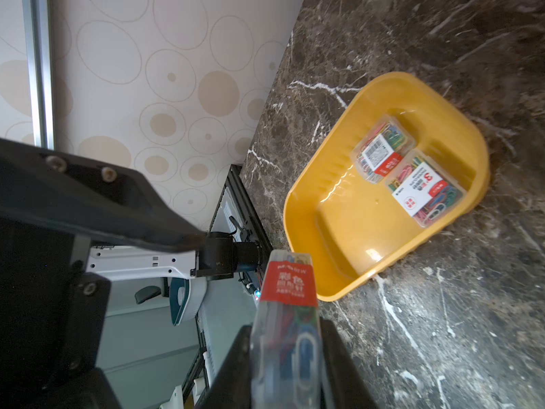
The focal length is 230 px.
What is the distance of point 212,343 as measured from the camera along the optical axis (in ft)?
2.49

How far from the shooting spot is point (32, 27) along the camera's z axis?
1.309ft

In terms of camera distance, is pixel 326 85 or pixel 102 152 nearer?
pixel 326 85

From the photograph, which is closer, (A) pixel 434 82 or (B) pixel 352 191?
(A) pixel 434 82

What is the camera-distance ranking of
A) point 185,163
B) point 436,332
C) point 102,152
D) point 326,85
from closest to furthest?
point 436,332, point 326,85, point 102,152, point 185,163

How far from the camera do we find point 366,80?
12.96 inches

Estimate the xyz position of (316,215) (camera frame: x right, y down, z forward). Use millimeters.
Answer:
(76, 18, 378)

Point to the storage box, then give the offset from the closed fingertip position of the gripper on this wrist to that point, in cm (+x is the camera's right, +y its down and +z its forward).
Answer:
(349, 218), offset (10.8, -3.0, 23.5)

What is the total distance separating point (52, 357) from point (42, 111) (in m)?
0.54

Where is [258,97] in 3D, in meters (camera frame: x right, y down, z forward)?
(-0.038, -0.276, 0.634)

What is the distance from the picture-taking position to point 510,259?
0.19 metres

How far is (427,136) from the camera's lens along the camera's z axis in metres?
0.25

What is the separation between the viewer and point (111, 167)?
0.396 feet

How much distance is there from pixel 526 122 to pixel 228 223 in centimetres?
65.2

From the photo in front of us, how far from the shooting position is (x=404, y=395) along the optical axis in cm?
25.4

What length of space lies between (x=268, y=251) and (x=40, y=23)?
546 mm

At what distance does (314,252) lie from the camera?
345 millimetres

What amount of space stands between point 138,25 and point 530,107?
2.020ft
